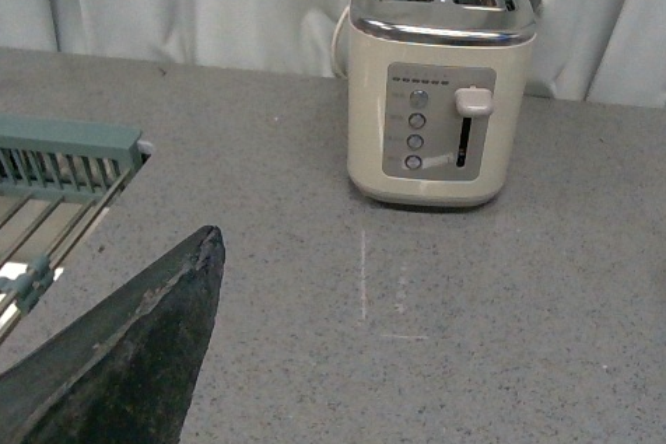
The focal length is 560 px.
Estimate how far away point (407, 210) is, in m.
0.519
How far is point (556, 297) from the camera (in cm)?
44.0
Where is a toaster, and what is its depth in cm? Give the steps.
Pixel: (441, 13)
Edges: (349, 74), (526, 74)
Apparent size = 526 − 349 = 177 px
True size ≈ 14.2 cm
Depth = focal length × true size / apparent size = 560 × 14.2 / 177 = 44.9 cm
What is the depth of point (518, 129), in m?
0.664
